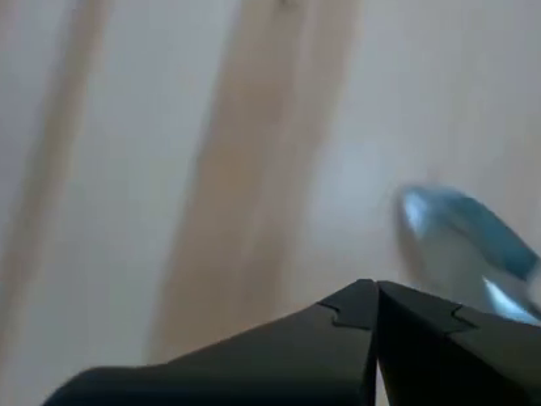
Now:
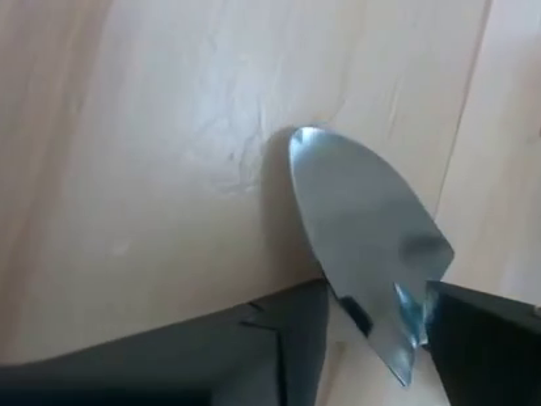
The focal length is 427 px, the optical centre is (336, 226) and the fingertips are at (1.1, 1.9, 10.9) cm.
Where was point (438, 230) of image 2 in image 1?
[528, 248]
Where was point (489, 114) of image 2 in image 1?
out of view
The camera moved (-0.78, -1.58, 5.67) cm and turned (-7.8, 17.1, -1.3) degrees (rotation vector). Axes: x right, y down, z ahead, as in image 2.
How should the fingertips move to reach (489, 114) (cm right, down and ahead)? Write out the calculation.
Same point in image 1: out of view, so can't triangulate
Estimated depth: about 13.3 cm
Right of the camera = (x - centre x) * depth / focal length = (489 - 336) * 13.3 / 427 = 4.8 cm
Down from the camera = (y - centre y) * depth / focal length = (114 - 226) * 13.3 / 427 = -3.5 cm
From the fingertips = (right, down, depth) - fingertips = (4.8, -3.5, 13.3) - (1.1, 1.9, 10.9) = (3.7, -5.4, 2.4) cm
Between the fingers? no
